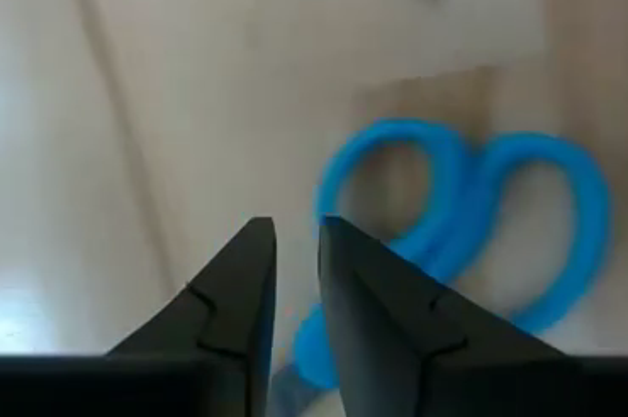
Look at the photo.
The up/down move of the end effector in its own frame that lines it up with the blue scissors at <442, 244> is 0.2 inches down.
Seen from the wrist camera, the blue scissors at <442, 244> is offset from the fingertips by 1.2 inches to the right.
